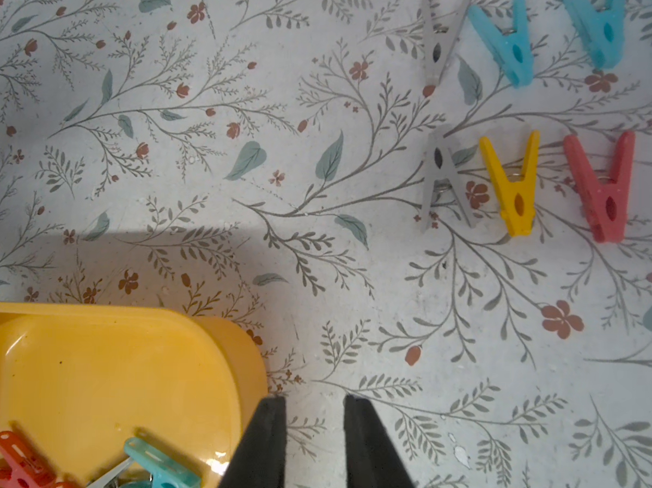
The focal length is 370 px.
After a pan to centre the grey clothespin located at column 439, row 44 that stops halfway, on which side of centre does the grey clothespin located at column 439, row 44 remain, left or right?
Right
If the photo is flipped horizontally, on which side of the red clothespin located at column 29, row 476 would the grey clothespin located at column 439, row 44 appear: left or right?
Left
After rotating the photo 90 degrees clockwise, is the red clothespin located at column 29, row 476 lower or higher than the yellow clothespin located at column 516, row 193?
Higher
Nudging the yellow clothespin located at column 516, row 193 sideways with fingers on its left side in the camera's view: toward the gripper or away from the gripper?
Away from the gripper
